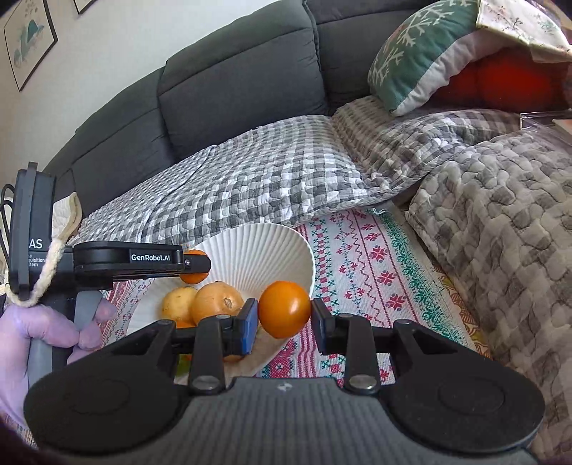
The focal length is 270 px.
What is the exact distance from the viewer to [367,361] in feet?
0.216

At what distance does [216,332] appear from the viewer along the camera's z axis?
8.3 cm

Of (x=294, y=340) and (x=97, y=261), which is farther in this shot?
(x=294, y=340)

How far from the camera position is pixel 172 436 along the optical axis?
0.122 feet

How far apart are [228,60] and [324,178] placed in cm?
64.1

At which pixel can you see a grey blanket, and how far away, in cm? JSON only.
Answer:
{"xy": [501, 222], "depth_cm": 14.7}

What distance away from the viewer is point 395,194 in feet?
0.864

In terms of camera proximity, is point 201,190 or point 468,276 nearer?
point 468,276

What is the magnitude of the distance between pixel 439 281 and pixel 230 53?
2.753 feet

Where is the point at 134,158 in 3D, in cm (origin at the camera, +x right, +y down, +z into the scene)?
(-56.7, -32.1, 86.4)

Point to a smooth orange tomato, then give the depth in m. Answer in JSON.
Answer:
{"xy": [285, 313], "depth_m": 0.135}

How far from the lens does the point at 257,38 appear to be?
2.062ft

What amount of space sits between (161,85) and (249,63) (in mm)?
394

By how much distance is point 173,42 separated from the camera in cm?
80.4

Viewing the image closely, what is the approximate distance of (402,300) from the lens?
198 millimetres

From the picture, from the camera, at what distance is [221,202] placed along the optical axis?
37.2cm

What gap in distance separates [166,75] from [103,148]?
40.4cm

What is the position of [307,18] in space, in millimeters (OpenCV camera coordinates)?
(71, -681, 590)

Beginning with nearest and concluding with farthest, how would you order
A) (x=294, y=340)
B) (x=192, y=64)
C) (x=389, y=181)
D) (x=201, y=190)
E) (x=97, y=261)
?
1. (x=97, y=261)
2. (x=294, y=340)
3. (x=389, y=181)
4. (x=201, y=190)
5. (x=192, y=64)
